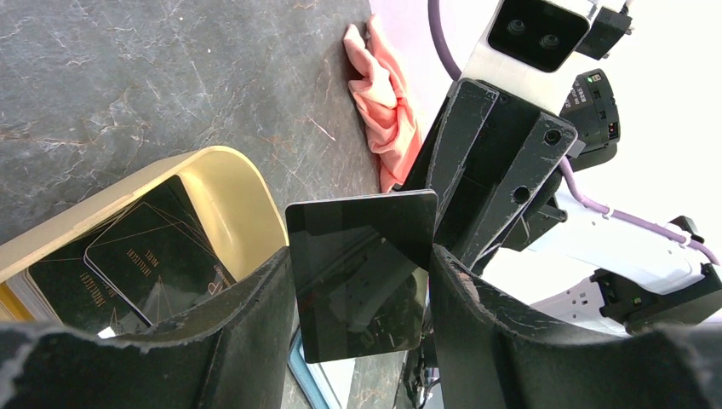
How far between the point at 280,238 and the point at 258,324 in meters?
0.159

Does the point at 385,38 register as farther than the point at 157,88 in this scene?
Yes

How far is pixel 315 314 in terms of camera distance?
5.74 inches

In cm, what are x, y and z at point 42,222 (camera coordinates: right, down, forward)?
(-12.6, 0.7, 14.2)

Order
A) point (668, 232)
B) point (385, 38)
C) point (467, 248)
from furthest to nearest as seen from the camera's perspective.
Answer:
point (385, 38)
point (668, 232)
point (467, 248)

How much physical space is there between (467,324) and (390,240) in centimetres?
5.7

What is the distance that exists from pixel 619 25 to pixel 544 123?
0.052m

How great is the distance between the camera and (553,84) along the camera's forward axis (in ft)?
0.646

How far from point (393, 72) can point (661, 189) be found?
1.918 ft

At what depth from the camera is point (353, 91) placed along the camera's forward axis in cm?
50.8

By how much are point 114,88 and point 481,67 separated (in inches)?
7.67

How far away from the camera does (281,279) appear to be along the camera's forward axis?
11.1 centimetres

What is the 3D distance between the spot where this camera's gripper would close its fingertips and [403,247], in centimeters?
2.0

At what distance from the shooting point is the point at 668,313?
1.267 feet

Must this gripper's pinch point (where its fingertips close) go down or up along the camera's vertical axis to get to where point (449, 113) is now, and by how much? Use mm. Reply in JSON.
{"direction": "up", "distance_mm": 68}

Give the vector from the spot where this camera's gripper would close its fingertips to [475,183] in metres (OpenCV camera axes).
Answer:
(0.062, -0.031, 0.055)

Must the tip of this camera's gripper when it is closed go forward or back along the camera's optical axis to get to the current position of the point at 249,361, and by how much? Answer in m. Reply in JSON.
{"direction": "back", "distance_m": 0.072}

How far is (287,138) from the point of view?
34.3cm

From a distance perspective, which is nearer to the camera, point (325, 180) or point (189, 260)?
point (189, 260)

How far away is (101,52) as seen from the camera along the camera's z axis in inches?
7.26

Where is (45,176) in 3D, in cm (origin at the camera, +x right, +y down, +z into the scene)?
(-13.6, -1.2, 15.4)

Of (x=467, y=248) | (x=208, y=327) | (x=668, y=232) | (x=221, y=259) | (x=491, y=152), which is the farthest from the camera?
(x=668, y=232)

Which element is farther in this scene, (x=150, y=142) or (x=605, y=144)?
(x=605, y=144)

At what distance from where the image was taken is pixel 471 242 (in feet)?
0.593

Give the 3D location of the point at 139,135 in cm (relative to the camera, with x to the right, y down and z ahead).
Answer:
(-12.4, -3.8, 19.8)

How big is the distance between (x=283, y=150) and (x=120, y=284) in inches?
7.97

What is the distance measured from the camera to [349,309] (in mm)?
148
